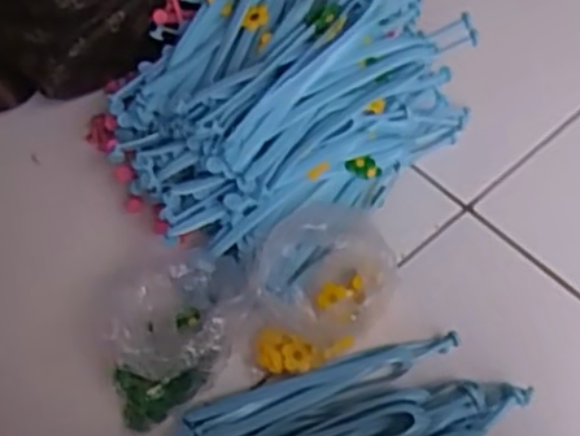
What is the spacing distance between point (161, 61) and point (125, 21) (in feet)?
0.227

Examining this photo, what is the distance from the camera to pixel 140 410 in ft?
1.915

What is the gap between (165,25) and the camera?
0.713 metres

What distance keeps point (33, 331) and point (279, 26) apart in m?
0.308

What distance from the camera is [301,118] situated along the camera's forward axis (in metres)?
0.602

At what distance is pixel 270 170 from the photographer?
594mm

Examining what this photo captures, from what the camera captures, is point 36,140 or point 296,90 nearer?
point 296,90

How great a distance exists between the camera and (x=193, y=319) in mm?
584

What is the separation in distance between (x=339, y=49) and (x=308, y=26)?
0.093 feet

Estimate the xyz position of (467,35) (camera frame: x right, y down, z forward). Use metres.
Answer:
(0.127, -0.130, 0.610)

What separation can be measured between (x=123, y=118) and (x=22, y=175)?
0.412ft

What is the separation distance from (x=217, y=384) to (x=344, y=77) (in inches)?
9.35

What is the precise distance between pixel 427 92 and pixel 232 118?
0.529 ft

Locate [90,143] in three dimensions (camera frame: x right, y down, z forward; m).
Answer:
(-0.174, -0.065, 0.734)

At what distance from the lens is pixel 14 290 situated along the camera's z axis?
687 mm

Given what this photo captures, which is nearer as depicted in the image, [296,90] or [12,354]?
[296,90]

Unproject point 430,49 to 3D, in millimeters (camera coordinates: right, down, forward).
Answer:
(100, -120, 606)

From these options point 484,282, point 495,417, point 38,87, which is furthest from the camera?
point 38,87

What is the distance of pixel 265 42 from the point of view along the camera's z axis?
2.061ft

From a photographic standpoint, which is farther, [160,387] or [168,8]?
[168,8]

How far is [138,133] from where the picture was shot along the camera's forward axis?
0.663 metres

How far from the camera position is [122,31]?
70.2 cm

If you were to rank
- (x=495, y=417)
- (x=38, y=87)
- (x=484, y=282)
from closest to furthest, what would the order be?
(x=495, y=417) → (x=484, y=282) → (x=38, y=87)
